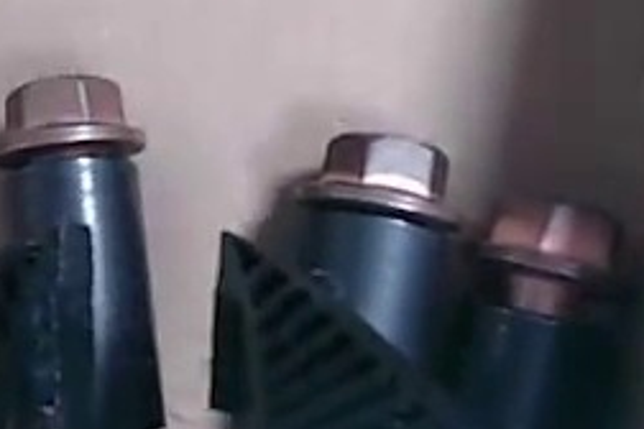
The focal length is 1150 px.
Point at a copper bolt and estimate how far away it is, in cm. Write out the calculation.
Location: (558, 248)
Edges: (485, 241), (609, 272)
Span in pixels = √((609 - 485)² + (272 - 241)²) = 128 px
Actual span ≈ 1.4 cm
Depth = focal length × actual span / span in pixels = 1150 × 1.4 / 128 = 12.6 cm
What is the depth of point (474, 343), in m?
0.14
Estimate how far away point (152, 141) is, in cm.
16.3
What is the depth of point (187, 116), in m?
0.16
